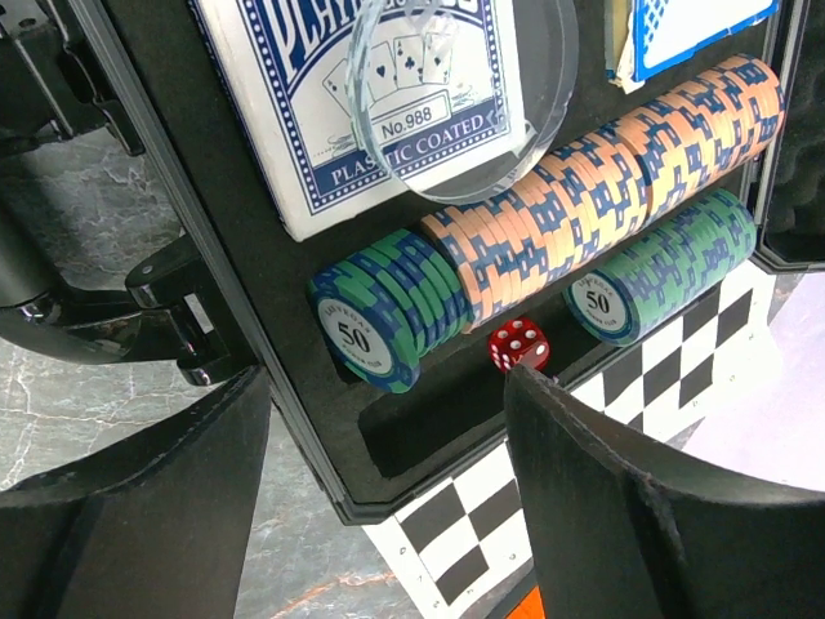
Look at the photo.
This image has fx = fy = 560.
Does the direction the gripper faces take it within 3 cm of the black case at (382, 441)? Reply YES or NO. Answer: NO
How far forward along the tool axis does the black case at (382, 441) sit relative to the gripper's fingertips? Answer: 13 mm
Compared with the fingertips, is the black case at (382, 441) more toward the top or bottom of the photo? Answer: bottom
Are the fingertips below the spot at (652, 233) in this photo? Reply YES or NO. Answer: YES
